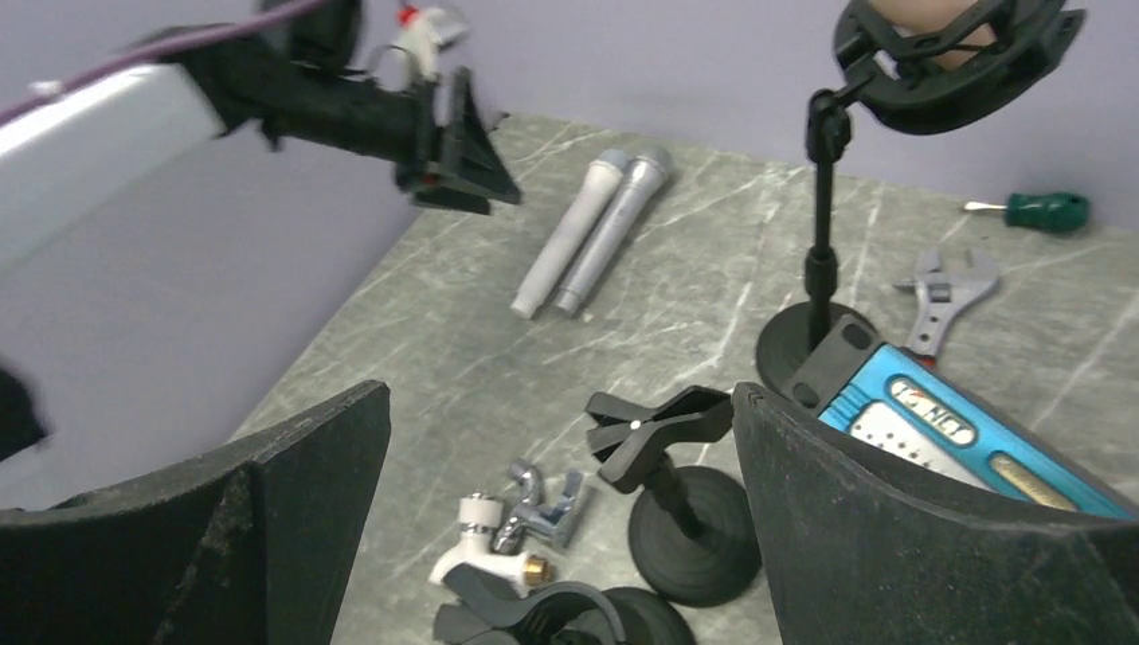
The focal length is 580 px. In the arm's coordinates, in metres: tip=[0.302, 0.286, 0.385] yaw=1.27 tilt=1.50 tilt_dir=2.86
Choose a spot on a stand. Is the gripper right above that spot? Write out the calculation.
Stand: pixel (785, 346)
Spot straight below the gripper: (730, 623)
Gap right in the image ≈ 0.083 m
Gap up in the image ≈ 0.218 m
Image right, in the arm's axes = (cos(yaw), sin(yaw)) = (cos(1.27), sin(1.27)) = (0.296, 0.955)
Image up, in the arm's axes = (-sin(yaw), cos(yaw)) = (-0.955, 0.296)
Move = gap right × image right + gap up × image up = 0.083 × (0.296, 0.955) + 0.218 × (-0.955, 0.296) = (-0.184, 0.144) m
Target = tip + move = (0.302, 0.286) + (-0.184, 0.144) = (0.118, 0.430) m
Length of the move = √((-0.184)² + 0.144²) = 0.234 m
Lined up (within 0.02 m)? 0.234 ≥ 0.02, so no
